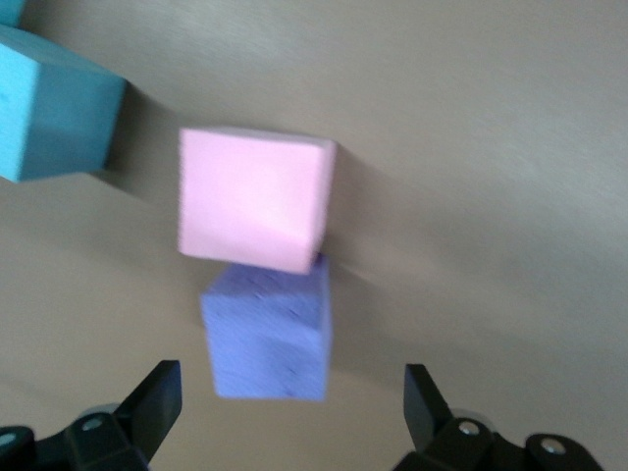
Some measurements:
The off-center distance of the pink block seen at (252, 195) from the gripper centerline is 1.9 cm left.
To center on the purple block seen at (265, 338), the arm must translate left.
Judging by the wrist camera, the tool tip reaches alignment with the purple block seen at (265, 338) by moving up.
In the camera picture, the vertical way to aim at the pink block seen at (252, 195) is up.
The along-axis distance from the fingertips to the pink block seen at (252, 195) works out to 1.3 cm.
